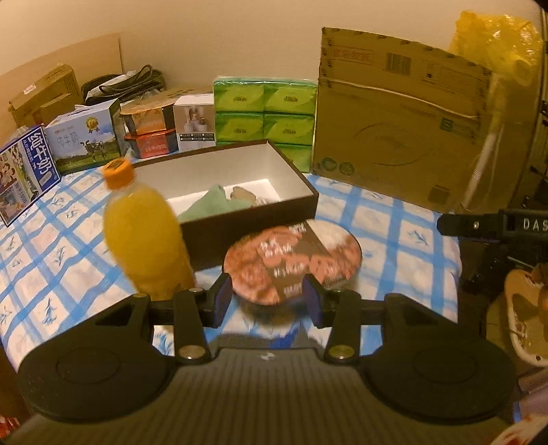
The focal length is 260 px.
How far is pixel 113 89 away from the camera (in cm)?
109.8

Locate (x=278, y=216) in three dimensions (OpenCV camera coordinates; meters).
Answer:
(0.019, -0.001, 0.422)

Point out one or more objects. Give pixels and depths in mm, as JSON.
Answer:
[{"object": "orange juice bottle", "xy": [144, 233], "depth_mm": 233}, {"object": "dark open box", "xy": [240, 223], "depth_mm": 401}, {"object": "checked tablecloth", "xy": [394, 233], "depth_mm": 522}, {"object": "big cardboard box", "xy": [401, 127], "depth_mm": 499}, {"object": "round sealed bowl", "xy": [293, 262], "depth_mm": 359}, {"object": "green cloth", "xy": [209, 204], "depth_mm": 518}]

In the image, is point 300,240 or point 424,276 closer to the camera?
point 300,240

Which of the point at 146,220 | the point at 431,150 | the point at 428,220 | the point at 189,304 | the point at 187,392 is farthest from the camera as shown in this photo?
the point at 428,220

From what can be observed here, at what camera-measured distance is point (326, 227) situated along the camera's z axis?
418 mm

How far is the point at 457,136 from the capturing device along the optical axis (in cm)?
43.8

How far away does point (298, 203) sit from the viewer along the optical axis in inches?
16.78

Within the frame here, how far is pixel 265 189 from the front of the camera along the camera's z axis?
0.640 meters

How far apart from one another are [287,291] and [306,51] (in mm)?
1065

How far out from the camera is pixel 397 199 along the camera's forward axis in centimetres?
61.1

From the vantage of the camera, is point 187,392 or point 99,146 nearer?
point 187,392

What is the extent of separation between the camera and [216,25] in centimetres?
102.2

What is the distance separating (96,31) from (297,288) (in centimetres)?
197.1

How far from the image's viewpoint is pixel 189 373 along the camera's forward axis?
0.051m

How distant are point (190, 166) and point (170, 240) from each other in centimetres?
35.2

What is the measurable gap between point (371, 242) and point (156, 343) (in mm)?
445

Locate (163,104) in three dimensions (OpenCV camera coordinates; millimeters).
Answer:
(-321, -349, 696)
